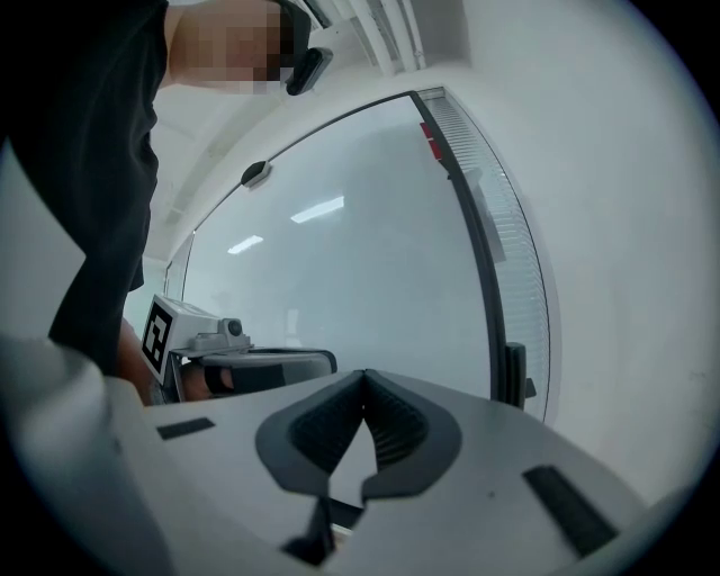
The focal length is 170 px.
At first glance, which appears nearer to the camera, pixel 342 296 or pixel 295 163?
pixel 342 296

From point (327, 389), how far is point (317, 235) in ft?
0.885

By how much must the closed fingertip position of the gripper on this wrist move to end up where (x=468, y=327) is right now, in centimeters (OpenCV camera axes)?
(13.3, -0.4, 7.4)

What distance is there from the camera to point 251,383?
97 millimetres

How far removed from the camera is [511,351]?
0.146m

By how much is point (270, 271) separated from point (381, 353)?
0.918 ft

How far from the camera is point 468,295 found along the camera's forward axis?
18.6 centimetres

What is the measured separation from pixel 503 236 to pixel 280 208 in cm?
62.6

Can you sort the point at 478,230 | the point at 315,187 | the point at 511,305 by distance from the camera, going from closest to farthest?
1. the point at 478,230
2. the point at 315,187
3. the point at 511,305

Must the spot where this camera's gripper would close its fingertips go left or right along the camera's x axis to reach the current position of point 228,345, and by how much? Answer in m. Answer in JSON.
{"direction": "left", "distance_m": 0.127}

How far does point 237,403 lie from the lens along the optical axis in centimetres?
5.0

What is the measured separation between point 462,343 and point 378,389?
5.61 inches

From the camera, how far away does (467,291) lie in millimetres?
187

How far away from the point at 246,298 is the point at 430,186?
1.450 ft

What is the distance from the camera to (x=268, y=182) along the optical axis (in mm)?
414

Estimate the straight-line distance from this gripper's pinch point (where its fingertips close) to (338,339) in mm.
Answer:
147

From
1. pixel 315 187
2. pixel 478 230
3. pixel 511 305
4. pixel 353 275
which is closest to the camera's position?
pixel 478 230

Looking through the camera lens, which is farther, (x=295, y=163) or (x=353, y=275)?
(x=295, y=163)

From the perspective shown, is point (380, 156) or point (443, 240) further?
point (380, 156)

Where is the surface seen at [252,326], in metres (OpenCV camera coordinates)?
(-0.248, 0.090, 0.337)

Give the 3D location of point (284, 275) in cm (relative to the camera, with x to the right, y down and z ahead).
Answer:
(-15.5, -2.3, 31.6)

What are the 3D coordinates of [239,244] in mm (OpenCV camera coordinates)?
(-358, -122, 420)

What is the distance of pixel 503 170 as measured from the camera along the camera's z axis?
1.387 feet

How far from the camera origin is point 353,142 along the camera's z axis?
12.06 inches

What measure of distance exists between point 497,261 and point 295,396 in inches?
10.30

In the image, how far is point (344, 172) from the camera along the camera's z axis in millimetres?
299

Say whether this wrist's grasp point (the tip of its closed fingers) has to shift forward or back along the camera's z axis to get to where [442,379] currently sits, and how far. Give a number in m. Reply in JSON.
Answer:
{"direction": "forward", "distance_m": 0.076}
